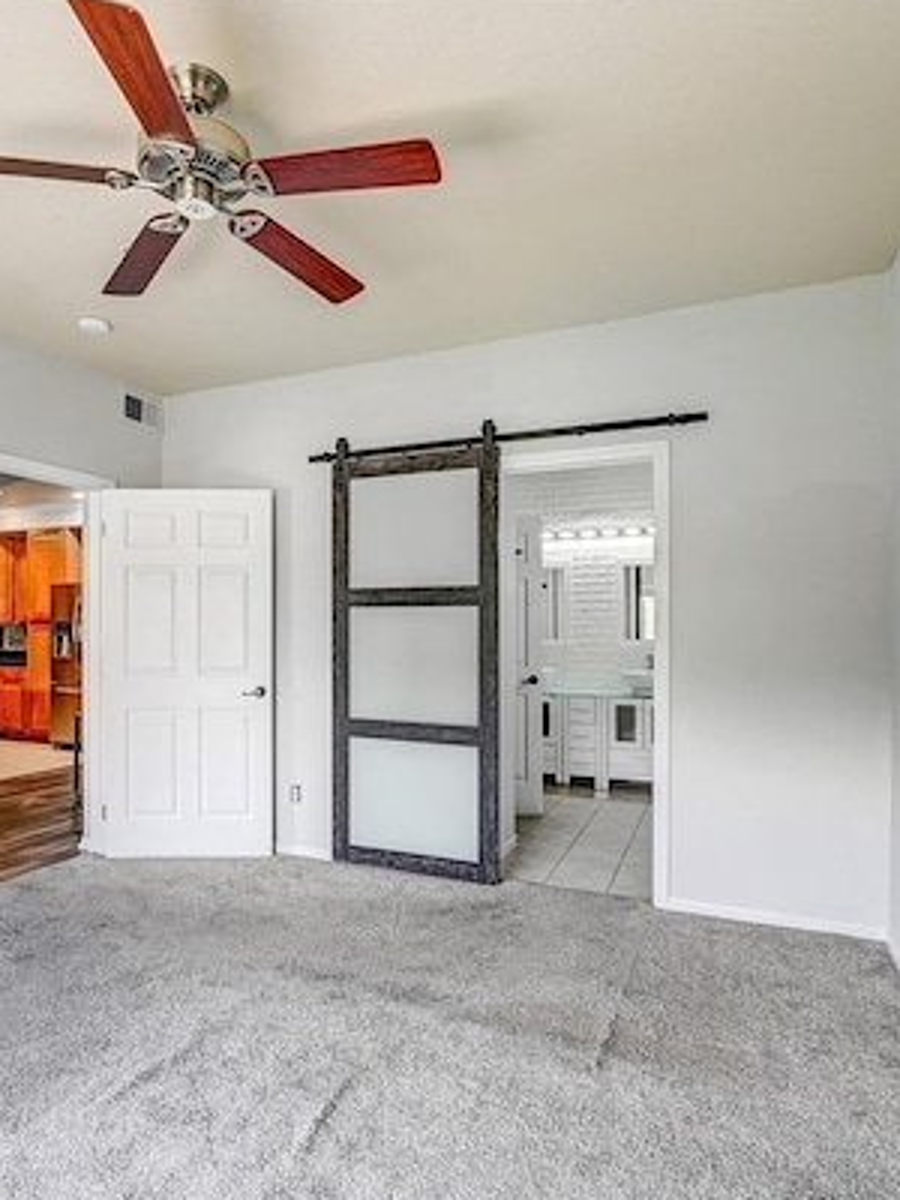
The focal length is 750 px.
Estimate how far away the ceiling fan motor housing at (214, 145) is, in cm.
185.2
